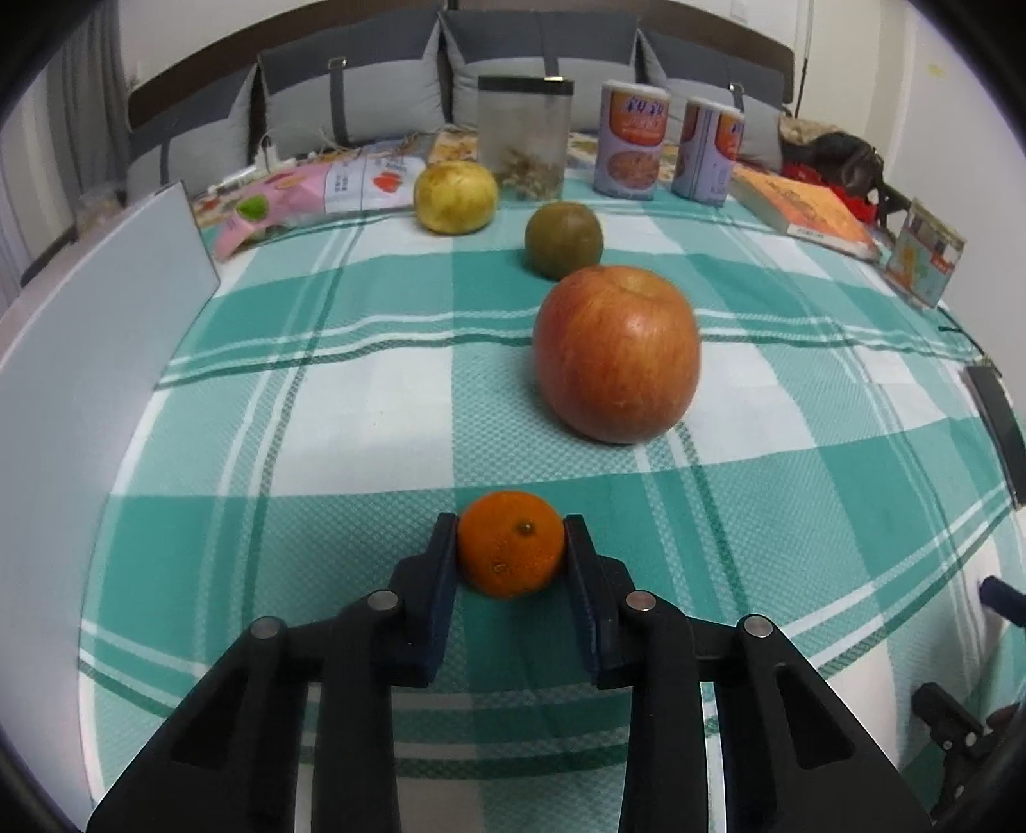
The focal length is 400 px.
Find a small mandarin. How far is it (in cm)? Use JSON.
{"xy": [510, 545], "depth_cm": 10.6}
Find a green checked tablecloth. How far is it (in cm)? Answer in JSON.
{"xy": [321, 545], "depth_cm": 12.7}
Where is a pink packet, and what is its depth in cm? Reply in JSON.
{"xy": [289, 199], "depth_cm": 27.1}
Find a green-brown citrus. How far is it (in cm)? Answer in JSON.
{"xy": [563, 241], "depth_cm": 20.5}
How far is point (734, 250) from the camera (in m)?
0.276
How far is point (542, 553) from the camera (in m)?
0.107
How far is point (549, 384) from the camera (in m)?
0.144
